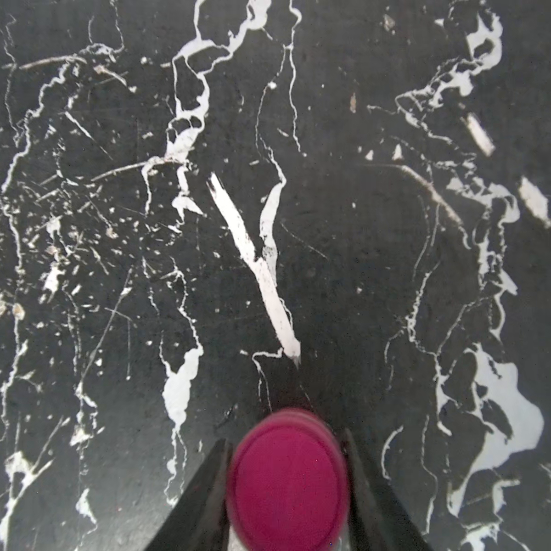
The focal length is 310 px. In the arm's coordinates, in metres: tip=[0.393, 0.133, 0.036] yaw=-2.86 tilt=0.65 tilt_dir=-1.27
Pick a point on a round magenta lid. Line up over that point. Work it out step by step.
Round magenta lid: at (289, 481)
Spot straight below the gripper: (292, 455)
Error right in the image ≈ 0.000 m
Error up in the image ≈ -0.001 m
Image right, in the arm's axes = (cos(yaw), sin(yaw)) = (cos(-2.86), sin(-2.86)) = (-0.961, -0.278)
Image up, in the arm's axes = (-sin(yaw), cos(yaw)) = (0.278, -0.961)
Move = error right × image right + error up × image up = 0.000 × (-0.961, -0.278) + (-0.001) × (0.278, -0.961) = (0.000, 0.001) m
Target = tip + move = (0.393, 0.133) + (0.000, 0.001) = (0.393, 0.134) m
Length of the move = √(0.000² + 0.001²) = 0.001 m
Lined up to begin with (within 0.02 m)? 0.001 < 0.02, so yes
